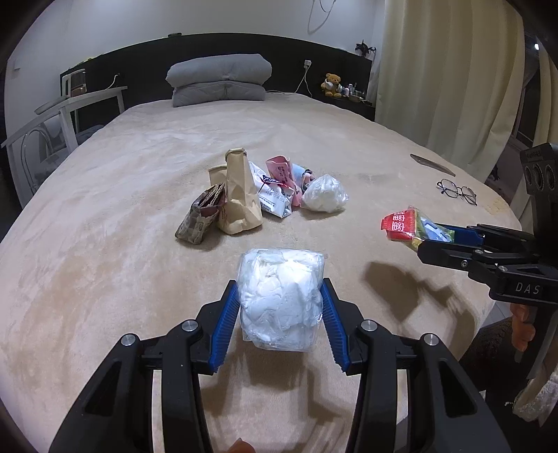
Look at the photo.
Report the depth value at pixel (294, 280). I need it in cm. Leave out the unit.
9.9
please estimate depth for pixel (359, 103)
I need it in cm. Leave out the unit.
172.1
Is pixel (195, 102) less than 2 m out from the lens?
yes
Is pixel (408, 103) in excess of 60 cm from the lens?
yes
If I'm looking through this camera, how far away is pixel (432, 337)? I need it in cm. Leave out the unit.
6.1
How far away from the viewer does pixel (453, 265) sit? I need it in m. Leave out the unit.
0.113
